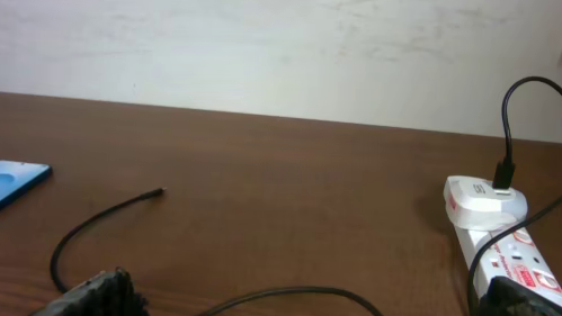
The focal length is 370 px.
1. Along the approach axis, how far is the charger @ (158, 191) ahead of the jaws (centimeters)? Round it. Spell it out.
twenty-nine centimetres
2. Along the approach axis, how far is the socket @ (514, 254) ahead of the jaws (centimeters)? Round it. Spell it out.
nineteen centimetres
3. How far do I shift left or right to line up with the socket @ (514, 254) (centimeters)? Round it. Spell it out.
right eighteen centimetres
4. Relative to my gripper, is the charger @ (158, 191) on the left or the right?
left
